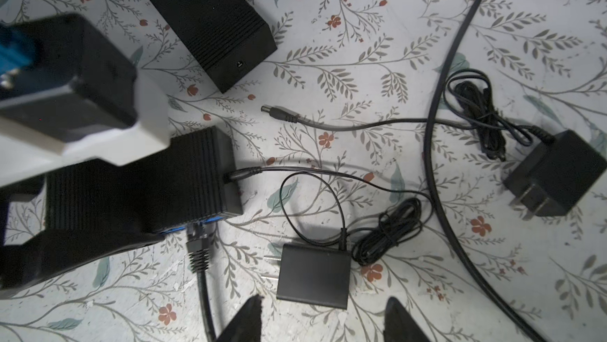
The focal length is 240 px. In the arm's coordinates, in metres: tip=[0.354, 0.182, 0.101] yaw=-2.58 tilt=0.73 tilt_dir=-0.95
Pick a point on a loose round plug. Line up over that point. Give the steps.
Loose round plug: pixel (279, 111)
Going straight down, the gripper lands at: (326, 283)
Gap right in the picture ≈ -0.039 m
Gap up in the picture ≈ 0.127 m
Picture right, in the arm's axes = (cos(yaw), sin(yaw)) = (cos(-2.58), sin(-2.58)) = (-0.846, -0.533)
Picture up, in the arm's axes = (-sin(yaw), cos(yaw)) = (0.533, -0.846)
Move = gap right * picture right + gap up * picture up = -0.039 * (-0.846, -0.533) + 0.127 * (0.533, -0.846) = (0.101, -0.087) m
Target = tip + move = (0.354, 0.182) + (0.101, -0.087) = (0.455, 0.095) m
Distance to move = sqrt(0.101^2 + (-0.087)^2) = 0.133 m
Lined up already (within 0.02 m)? 0.133 >= 0.02, so no
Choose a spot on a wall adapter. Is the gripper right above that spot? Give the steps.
Wall adapter: pixel (313, 276)
Going straight down, the gripper lands at: (326, 283)
Gap right in the picture ≈ -0.009 m
Gap up in the picture ≈ 0.004 m
Picture right, in the arm's axes = (cos(yaw), sin(yaw)) = (cos(-2.58), sin(-2.58)) = (-0.846, -0.533)
Picture up, in the arm's axes = (-sin(yaw), cos(yaw)) = (0.533, -0.846)
Move = gap right * picture right + gap up * picture up = -0.009 * (-0.846, -0.533) + 0.004 * (0.533, -0.846) = (0.010, 0.001) m
Target = tip + move = (0.354, 0.182) + (0.010, 0.001) = (0.364, 0.183) m
Distance to move = sqrt(0.010^2 + 0.001^2) = 0.010 m
Lined up (within 0.02 m)? 0.010 < 0.02, so yes
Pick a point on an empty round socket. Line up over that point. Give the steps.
Empty round socket: pixel (239, 64)
Going straight down, the gripper lands at: (326, 283)
Gap right in the picture ≈ -0.076 m
Gap up in the picture ≈ 0.171 m
Picture right, in the arm's axes = (cos(yaw), sin(yaw)) = (cos(-2.58), sin(-2.58)) = (-0.846, -0.533)
Picture up, in the arm's axes = (-sin(yaw), cos(yaw)) = (0.533, -0.846)
Move = gap right * picture right + gap up * picture up = -0.076 * (-0.846, -0.533) + 0.171 * (0.533, -0.846) = (0.155, -0.104) m
Target = tip + move = (0.354, 0.182) + (0.155, -0.104) = (0.509, 0.078) m
Distance to move = sqrt(0.155^2 + (-0.104)^2) = 0.187 m
Lined up already (within 0.02 m)? 0.187 >= 0.02, so no
